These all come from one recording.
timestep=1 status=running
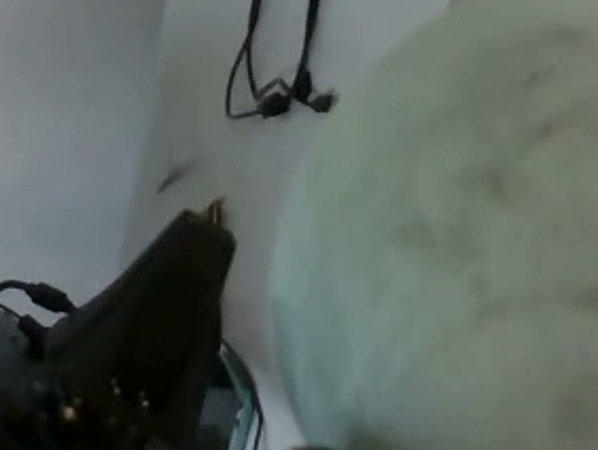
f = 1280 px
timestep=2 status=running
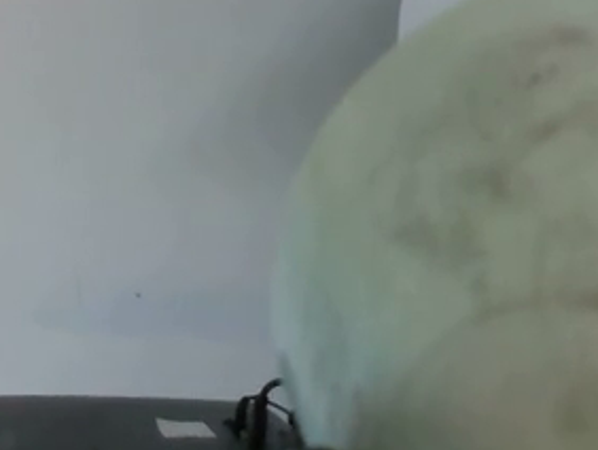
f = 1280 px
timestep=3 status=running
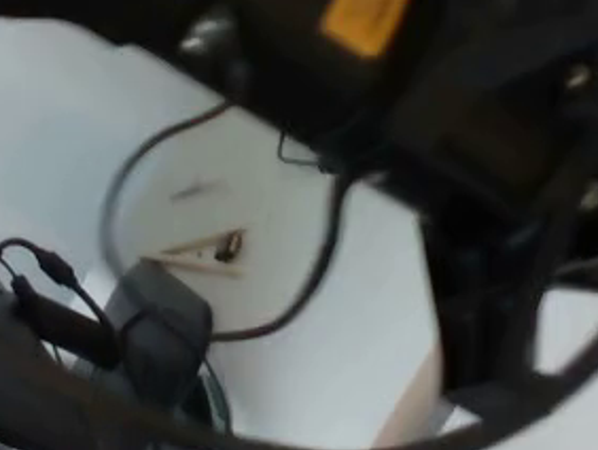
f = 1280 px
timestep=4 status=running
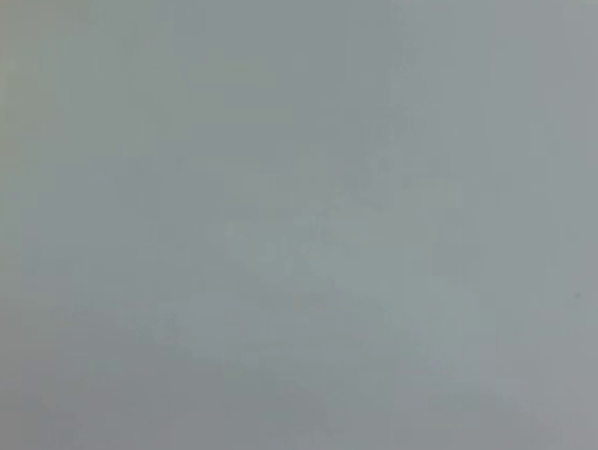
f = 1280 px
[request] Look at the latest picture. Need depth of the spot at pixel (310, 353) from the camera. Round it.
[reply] Estimated at 0.33 meters.
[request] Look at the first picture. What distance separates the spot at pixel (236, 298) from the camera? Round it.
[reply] Close to 0.91 meters.
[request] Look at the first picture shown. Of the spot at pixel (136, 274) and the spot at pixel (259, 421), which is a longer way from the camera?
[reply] My answer is the spot at pixel (259, 421).
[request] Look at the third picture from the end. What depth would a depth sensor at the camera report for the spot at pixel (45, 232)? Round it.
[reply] Depth: 1.59 meters.
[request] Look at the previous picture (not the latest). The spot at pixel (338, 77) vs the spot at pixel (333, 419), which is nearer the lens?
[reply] The spot at pixel (338, 77), it seems.
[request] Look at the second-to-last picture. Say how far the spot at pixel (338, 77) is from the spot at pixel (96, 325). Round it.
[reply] 0.75 meters or so.
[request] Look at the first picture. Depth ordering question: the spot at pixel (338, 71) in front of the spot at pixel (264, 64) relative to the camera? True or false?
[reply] true
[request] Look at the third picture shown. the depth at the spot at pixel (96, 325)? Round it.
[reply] 1.02 meters, roughly.
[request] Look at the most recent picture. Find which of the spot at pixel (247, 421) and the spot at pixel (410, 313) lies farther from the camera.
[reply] It would be the spot at pixel (410, 313).
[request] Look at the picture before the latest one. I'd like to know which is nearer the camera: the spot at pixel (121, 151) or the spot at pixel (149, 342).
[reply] The spot at pixel (149, 342), by the look of it.
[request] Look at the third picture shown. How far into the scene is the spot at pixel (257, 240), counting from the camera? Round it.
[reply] Roughly 0.96 meters.
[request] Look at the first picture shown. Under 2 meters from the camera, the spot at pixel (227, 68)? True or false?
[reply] true
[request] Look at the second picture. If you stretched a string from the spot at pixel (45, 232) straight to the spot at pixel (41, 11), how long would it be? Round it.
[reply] Around 0.28 meters.
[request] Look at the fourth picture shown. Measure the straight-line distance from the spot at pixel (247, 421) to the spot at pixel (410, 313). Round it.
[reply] About 0.07 meters, straight-line.
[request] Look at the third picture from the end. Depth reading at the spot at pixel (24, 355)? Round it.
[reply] I'd say 1.63 meters.
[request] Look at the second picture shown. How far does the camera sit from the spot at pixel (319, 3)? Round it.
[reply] I'd estimate 1.57 meters.
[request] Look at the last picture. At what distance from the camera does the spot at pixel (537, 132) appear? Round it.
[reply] 0.44 meters from the camera.
